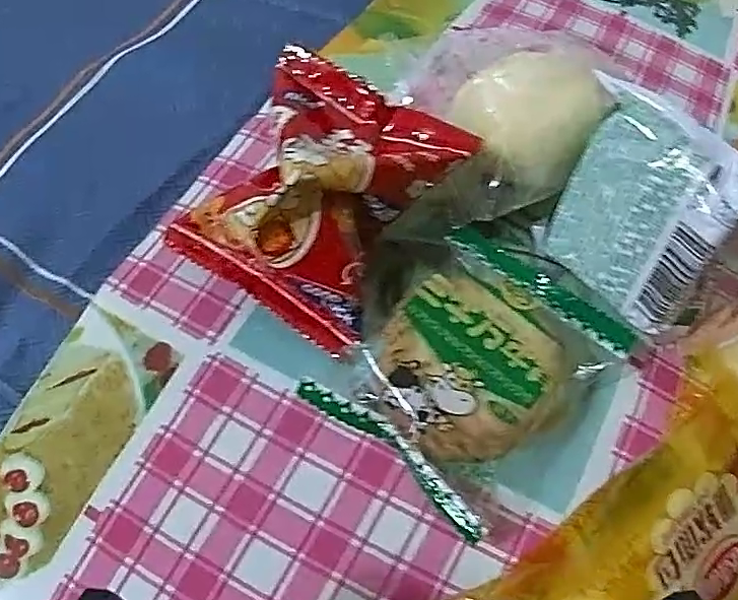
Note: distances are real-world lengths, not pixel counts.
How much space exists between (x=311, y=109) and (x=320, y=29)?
117 mm

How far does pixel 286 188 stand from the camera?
0.553 ft

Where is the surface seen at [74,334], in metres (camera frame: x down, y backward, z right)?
(0.008, -0.192, -0.098)

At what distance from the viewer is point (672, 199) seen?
16.2cm

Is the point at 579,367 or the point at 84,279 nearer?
the point at 579,367

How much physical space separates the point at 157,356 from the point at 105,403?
0.073ft

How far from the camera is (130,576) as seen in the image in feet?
0.500

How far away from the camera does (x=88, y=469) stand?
0.168 meters

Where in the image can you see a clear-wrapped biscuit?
[472,362]

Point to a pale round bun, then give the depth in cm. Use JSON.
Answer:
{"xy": [533, 109], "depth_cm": 18.7}

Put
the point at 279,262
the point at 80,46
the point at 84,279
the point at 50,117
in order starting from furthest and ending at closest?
the point at 80,46, the point at 50,117, the point at 84,279, the point at 279,262

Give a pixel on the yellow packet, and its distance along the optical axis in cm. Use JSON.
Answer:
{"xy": [655, 545], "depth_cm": 11.9}

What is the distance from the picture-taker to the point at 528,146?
0.620ft

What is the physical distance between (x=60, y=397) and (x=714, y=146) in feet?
0.704

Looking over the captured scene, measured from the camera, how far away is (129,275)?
0.668 ft

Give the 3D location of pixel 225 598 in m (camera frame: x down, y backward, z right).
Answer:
(0.079, -0.150, -0.039)

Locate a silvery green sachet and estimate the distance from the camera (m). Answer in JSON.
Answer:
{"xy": [645, 200], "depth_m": 0.168}

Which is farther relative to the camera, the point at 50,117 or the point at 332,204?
the point at 50,117

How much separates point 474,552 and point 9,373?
160mm

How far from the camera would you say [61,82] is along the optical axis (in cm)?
26.5

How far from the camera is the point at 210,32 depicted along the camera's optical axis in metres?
0.280
